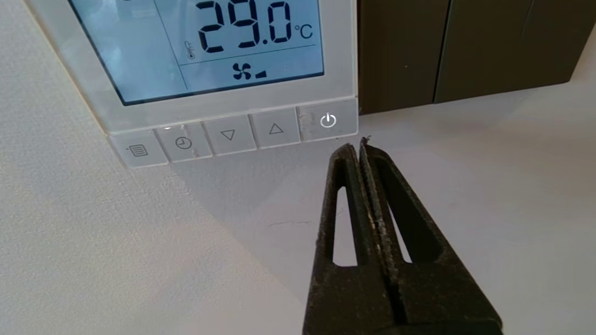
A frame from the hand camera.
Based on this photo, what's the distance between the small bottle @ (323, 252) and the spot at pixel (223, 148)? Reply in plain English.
No small bottle in view, so I can't say.
Looking at this photo, what's the depth of the spot at pixel (165, 199)? Reply in plain English.
I'd estimate 6.7 inches.
How far does the spot at pixel (138, 318) lie from the point of view of this shot? Reply in plain English.
Approximately 8.7 inches.
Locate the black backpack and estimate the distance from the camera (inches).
I can't tell, because I don't see any black backpack.
Point to a power button.
(328, 120)
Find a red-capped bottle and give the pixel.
The camera can't see the red-capped bottle from here.
